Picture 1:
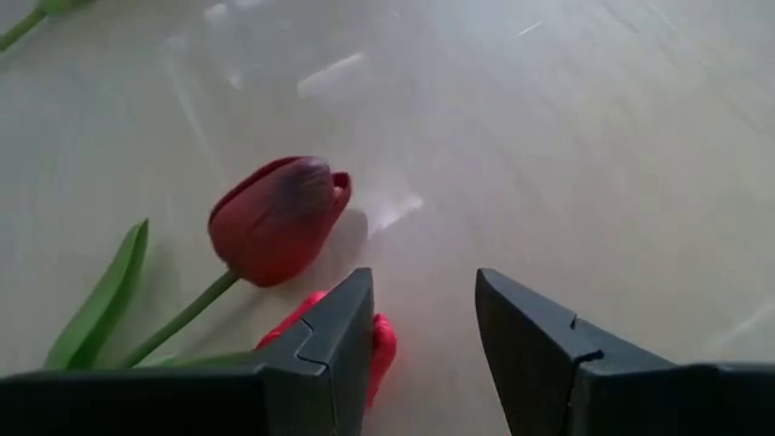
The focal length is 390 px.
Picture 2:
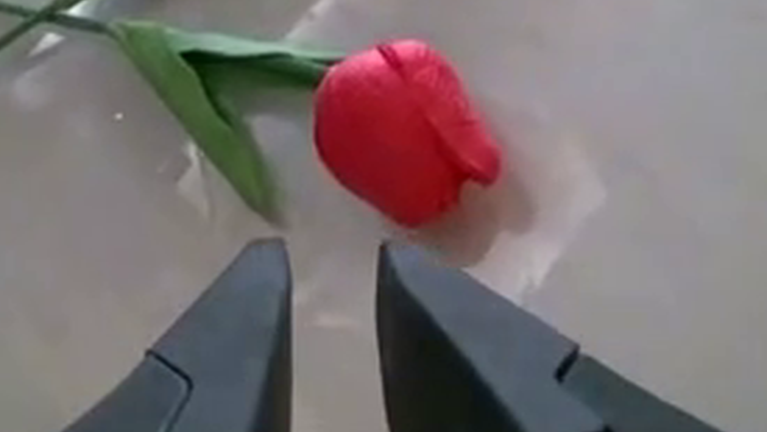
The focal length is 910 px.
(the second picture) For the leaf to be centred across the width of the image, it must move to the right.
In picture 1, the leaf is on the left.
